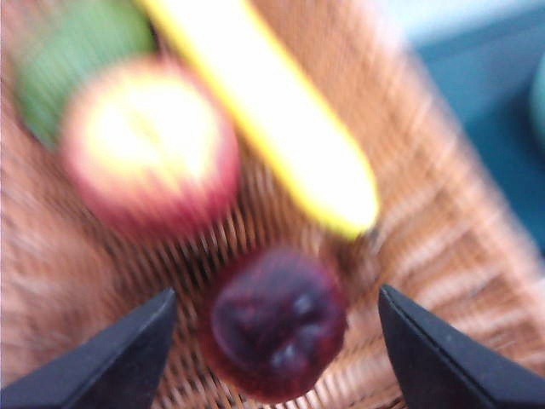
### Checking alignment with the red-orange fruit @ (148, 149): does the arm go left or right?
From what I can see, left.

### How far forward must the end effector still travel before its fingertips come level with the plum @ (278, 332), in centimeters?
I'd say 0.7 cm.

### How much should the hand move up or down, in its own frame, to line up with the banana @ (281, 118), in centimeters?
Go 4.5 cm up.

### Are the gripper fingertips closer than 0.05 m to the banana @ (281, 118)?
No

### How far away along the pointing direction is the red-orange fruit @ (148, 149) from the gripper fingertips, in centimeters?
The red-orange fruit @ (148, 149): 4.3 cm.

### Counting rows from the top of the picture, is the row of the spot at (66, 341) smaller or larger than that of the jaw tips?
The row number is larger for the spot at (66, 341).

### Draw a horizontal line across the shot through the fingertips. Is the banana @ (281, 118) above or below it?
The banana @ (281, 118) appears above the fingertips in the shot.

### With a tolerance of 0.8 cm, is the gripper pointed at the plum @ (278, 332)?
No

